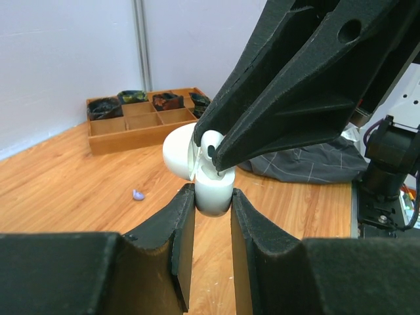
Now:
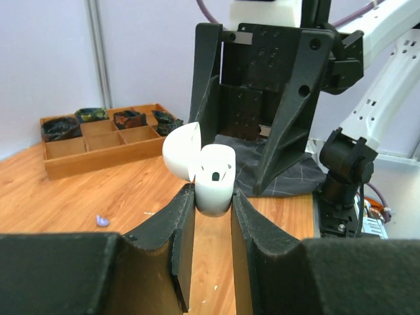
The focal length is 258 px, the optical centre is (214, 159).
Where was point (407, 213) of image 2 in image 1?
out of view
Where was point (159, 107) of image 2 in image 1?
[196, 91]
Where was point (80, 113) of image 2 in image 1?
[122, 94]
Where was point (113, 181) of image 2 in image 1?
[150, 159]
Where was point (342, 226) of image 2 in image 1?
[383, 217]
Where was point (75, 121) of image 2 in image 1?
[117, 101]
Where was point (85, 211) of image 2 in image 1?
[123, 185]
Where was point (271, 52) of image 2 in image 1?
moved
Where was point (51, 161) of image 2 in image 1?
[95, 137]
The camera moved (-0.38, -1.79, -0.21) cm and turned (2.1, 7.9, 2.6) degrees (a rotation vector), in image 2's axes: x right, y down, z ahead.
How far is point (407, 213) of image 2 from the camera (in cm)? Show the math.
In image 1: out of view, so can't triangulate
Estimated depth: about 51.8 cm
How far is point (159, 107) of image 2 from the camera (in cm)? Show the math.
In image 1: (196, 91)
Lens distortion: small
Corrected for the turn = (196, 91) rotated by (-2.1, -7.9, -2.6) degrees = (157, 101)
Parallax in y = 101 - 107 = -6 px, too small to triangulate
Estimated depth: about 85.2 cm
